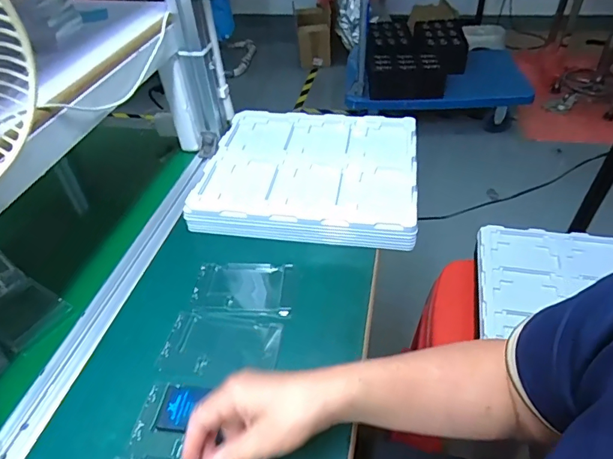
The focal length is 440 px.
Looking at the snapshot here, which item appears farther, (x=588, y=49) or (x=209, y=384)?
(x=588, y=49)

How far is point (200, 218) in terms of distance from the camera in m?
0.61

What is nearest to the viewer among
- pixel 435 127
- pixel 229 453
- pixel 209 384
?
pixel 229 453

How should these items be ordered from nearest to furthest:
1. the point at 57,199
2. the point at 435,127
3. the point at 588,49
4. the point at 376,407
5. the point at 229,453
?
the point at 229,453
the point at 376,407
the point at 57,199
the point at 435,127
the point at 588,49

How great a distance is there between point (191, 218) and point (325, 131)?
28.0cm

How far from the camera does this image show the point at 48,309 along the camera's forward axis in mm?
535

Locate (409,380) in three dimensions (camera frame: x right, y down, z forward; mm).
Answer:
(88, 130, 377)

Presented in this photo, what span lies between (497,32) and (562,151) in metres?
0.83

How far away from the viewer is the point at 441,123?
6.531 ft

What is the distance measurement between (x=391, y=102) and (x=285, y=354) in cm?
177.2

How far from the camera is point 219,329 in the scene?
50.3cm

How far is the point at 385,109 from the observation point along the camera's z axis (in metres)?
2.12

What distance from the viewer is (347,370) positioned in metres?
0.37

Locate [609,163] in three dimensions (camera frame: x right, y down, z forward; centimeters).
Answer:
(65.1, -14.1, 94.5)

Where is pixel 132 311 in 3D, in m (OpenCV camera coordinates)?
(-0.215, 0.102, 0.543)

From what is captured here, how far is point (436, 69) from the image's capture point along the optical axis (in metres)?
2.01

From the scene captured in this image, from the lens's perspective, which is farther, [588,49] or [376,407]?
[588,49]

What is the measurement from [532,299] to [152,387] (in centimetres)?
61.4

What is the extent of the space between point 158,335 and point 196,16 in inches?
18.14

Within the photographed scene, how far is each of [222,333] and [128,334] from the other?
115mm

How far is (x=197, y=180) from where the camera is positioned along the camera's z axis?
668 mm

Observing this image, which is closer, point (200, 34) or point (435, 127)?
point (200, 34)

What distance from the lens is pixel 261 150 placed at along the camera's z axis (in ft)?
2.34
